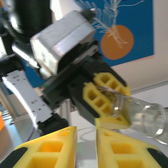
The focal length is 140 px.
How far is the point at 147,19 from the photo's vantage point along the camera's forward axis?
629mm

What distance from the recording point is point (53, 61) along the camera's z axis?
0.336ft

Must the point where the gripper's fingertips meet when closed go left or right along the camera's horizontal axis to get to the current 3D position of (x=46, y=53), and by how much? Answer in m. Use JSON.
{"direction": "left", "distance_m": 0.030}

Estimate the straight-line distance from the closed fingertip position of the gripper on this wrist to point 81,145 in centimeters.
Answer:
41.9

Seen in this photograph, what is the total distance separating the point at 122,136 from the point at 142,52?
2.312ft

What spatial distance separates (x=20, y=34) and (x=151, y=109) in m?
0.178

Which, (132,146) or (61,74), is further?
(61,74)

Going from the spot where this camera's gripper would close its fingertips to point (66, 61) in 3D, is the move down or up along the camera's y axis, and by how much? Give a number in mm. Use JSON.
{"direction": "up", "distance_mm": 54}

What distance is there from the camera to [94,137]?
0.491 m

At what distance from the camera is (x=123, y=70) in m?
0.722

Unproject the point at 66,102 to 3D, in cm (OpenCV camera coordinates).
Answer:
(-9.5, 10.0, 74.0)

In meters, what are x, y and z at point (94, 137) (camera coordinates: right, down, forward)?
(0.039, 0.191, 0.490)

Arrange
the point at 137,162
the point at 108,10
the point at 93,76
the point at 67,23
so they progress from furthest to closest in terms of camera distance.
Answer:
the point at 108,10, the point at 93,76, the point at 67,23, the point at 137,162

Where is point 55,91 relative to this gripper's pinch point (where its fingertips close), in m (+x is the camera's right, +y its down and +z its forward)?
(-0.033, -0.026, 0.054)

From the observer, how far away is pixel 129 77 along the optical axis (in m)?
0.747

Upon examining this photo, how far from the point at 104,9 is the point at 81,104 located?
22.34 inches

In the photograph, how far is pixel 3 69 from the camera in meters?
0.428

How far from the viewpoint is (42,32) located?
0.096 m

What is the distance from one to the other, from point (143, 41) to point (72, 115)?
497 millimetres

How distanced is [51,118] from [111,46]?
1.454 ft

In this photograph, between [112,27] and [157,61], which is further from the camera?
[157,61]

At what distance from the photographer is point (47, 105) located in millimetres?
164

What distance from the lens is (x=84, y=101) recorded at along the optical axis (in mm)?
142

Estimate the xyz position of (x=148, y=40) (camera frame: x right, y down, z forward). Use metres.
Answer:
(0.321, -0.213, 0.674)

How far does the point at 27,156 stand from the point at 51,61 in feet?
0.226

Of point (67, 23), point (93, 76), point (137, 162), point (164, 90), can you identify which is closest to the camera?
point (137, 162)

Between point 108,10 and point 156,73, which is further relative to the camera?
point 156,73
